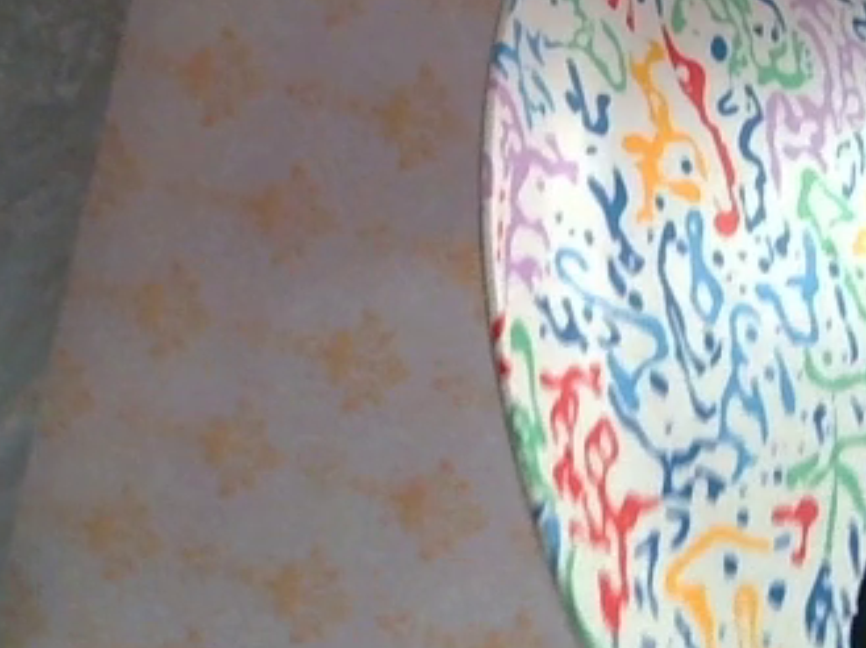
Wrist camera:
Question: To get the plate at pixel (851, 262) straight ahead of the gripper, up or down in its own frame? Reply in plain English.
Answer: Shift down.

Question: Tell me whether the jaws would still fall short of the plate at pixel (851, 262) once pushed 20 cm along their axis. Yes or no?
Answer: no

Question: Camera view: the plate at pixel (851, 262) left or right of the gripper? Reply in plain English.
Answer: Going by the photo, right.

